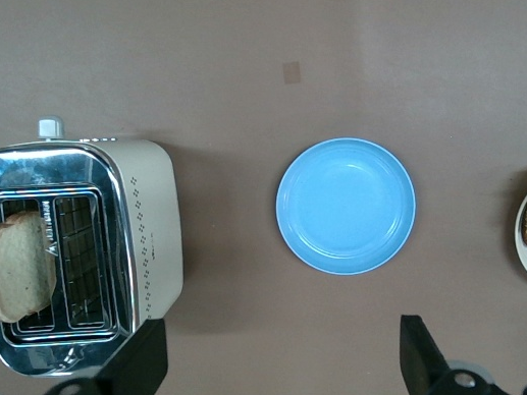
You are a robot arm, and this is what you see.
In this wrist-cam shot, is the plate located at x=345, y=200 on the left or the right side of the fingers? right
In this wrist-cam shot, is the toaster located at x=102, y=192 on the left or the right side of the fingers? left
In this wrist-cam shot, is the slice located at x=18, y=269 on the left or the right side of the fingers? left
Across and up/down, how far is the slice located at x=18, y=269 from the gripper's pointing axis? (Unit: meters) 0.278 meters left and 0.048 meters down
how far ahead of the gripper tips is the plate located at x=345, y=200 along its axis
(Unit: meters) 0.415 meters
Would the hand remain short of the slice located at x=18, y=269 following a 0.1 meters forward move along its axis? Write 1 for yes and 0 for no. 1
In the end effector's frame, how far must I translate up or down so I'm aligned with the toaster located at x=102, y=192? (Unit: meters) 0.025 meters up
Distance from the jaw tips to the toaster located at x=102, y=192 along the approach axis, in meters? 0.233 meters
